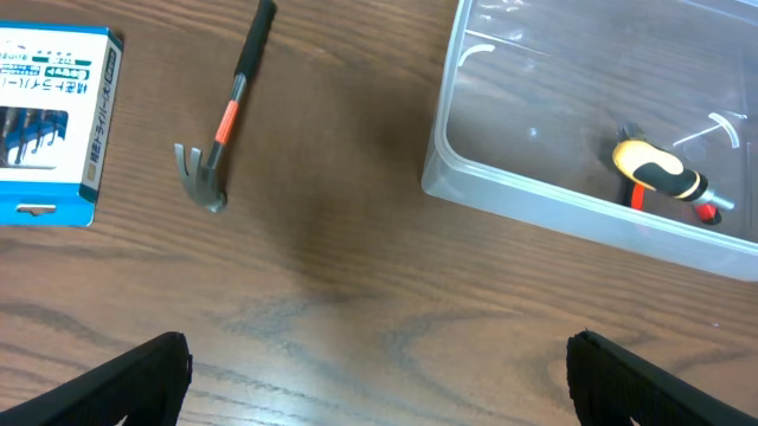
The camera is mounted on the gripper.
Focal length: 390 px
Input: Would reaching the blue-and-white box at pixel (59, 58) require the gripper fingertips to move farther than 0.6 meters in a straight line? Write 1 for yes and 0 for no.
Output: 0
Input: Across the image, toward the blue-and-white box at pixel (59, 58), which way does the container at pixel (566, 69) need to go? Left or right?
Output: left
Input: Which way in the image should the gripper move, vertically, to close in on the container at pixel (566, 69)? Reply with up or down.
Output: up
